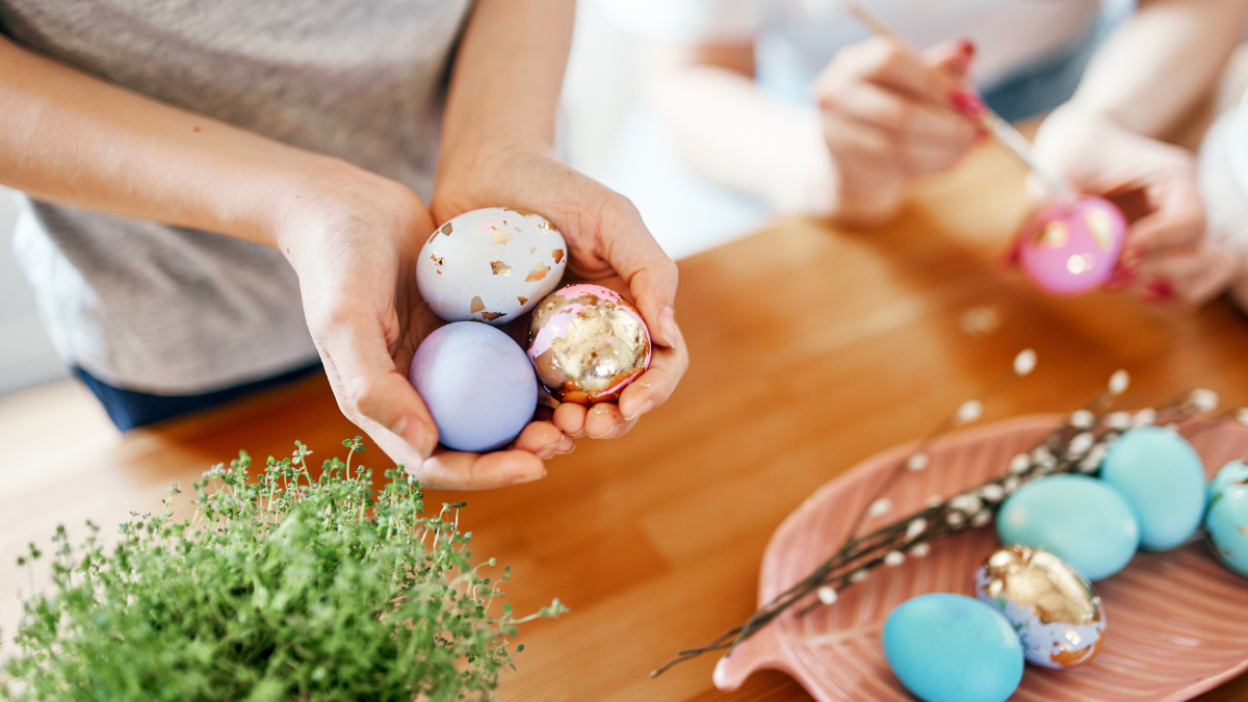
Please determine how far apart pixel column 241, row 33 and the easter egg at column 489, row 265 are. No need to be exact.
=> 145 mm
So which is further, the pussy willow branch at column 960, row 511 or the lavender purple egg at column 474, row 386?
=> The pussy willow branch
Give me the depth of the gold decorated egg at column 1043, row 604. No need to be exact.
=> 304 mm
